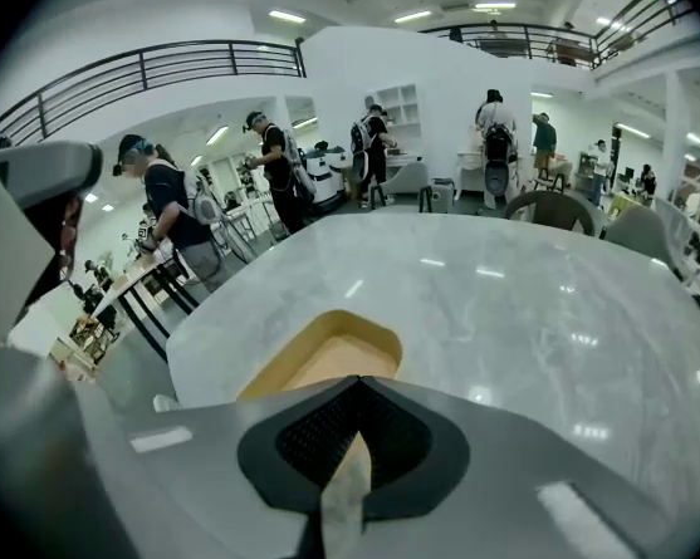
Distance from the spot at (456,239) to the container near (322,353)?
34.0 centimetres
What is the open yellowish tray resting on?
the pale marbled table
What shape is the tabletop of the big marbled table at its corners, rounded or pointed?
rounded
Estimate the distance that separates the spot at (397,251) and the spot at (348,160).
376.2 centimetres
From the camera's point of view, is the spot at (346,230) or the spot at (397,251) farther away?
the spot at (346,230)
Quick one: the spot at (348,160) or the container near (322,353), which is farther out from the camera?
the spot at (348,160)
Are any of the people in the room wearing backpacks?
yes, several of them are
